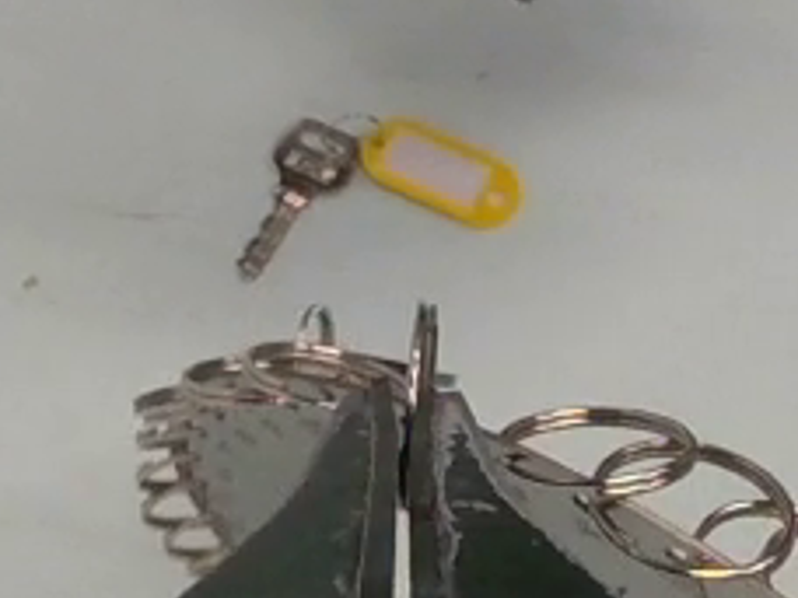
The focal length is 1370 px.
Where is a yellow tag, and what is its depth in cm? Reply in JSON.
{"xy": [411, 159], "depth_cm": 39.9}
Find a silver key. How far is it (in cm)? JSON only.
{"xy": [316, 159], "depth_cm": 39.9}
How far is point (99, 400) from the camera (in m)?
0.371
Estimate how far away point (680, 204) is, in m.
0.395
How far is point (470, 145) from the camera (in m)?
0.401
